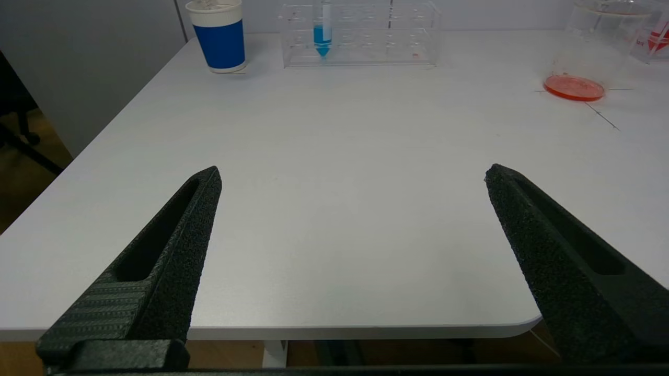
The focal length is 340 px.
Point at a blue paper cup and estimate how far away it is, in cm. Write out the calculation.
Location: (217, 21)
Opposite edges: (197, 38), (242, 34)
Apparent size = √((242 − 197)² + (38 − 34)²) = 45 px
Actual size ≈ 6.5 cm
Depth = focal length × actual size ÷ apparent size = 340 × 6.5 ÷ 45 = 49.1 cm
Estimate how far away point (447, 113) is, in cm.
41.5
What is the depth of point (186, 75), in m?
0.519
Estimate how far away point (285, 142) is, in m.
0.377
